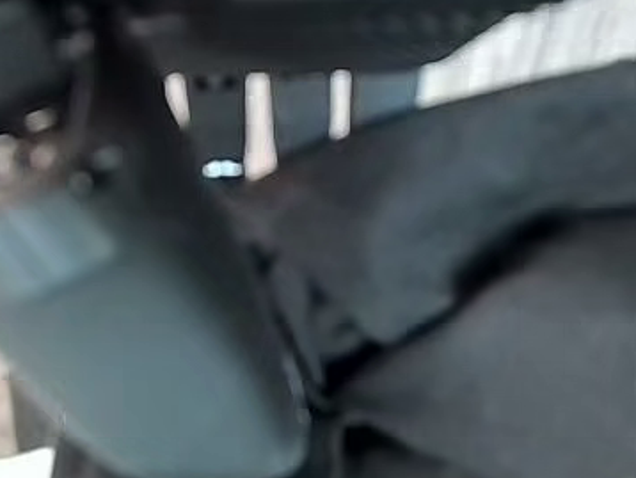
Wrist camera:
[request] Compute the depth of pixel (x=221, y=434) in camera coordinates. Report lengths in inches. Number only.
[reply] 3.2
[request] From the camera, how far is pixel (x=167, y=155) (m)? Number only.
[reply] 0.067
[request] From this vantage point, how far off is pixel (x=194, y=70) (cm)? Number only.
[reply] 9.4
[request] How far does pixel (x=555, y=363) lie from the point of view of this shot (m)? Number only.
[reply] 0.171
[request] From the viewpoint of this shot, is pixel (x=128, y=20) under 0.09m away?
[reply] yes
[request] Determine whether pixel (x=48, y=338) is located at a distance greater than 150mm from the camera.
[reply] no
